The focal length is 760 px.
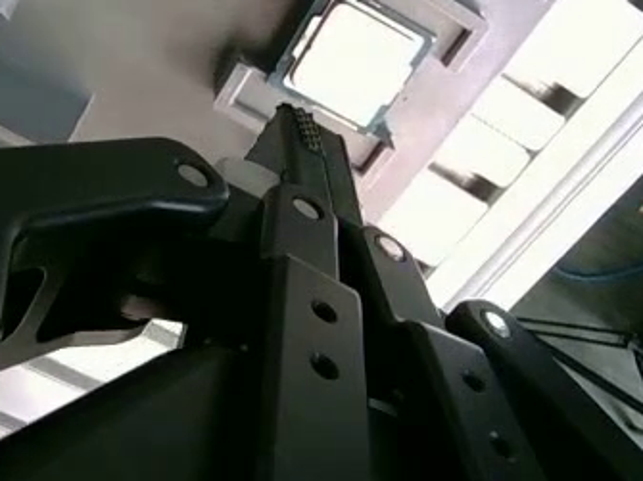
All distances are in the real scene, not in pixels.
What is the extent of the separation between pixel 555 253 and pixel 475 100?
0.074 m

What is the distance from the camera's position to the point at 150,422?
0.076m

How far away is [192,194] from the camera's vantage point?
0.362 ft

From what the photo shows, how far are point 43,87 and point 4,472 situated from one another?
190 mm

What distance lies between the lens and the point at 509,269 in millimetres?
296

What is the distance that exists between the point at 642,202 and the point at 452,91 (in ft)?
3.792

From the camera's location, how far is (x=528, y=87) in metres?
0.258

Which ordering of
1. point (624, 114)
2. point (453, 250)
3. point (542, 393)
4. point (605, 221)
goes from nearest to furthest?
1. point (542, 393)
2. point (624, 114)
3. point (453, 250)
4. point (605, 221)

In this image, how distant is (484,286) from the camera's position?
0.301m

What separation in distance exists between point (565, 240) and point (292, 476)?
239mm

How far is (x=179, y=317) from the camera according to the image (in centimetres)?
11.4

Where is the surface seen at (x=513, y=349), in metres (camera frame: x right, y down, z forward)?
(0.029, 0.016, 0.119)

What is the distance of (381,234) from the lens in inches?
5.31

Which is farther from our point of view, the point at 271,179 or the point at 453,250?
the point at 453,250

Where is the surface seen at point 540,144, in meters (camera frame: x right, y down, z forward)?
(0.074, -0.033, 0.268)

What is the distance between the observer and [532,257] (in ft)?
0.962

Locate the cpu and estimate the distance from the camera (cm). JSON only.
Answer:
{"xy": [357, 64], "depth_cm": 22.7}

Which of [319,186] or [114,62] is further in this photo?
[114,62]
